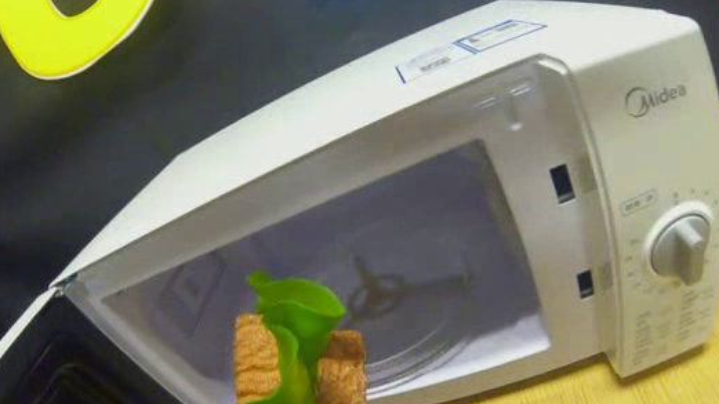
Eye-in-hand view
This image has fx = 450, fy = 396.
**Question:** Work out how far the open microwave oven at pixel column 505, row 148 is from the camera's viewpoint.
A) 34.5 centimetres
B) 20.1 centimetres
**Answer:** B

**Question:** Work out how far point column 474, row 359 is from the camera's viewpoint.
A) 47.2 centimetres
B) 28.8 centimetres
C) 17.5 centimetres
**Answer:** B

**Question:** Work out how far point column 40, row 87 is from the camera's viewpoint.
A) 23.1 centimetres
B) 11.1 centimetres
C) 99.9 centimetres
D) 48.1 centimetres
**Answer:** D

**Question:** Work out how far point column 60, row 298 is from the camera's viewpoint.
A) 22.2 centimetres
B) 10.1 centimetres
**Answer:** A

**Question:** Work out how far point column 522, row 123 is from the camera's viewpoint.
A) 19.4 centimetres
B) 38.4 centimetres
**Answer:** A

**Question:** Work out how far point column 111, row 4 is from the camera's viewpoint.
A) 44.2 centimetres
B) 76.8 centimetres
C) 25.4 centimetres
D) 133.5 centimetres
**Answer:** A

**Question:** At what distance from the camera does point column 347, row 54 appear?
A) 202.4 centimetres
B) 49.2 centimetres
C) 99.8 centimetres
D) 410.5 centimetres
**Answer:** B

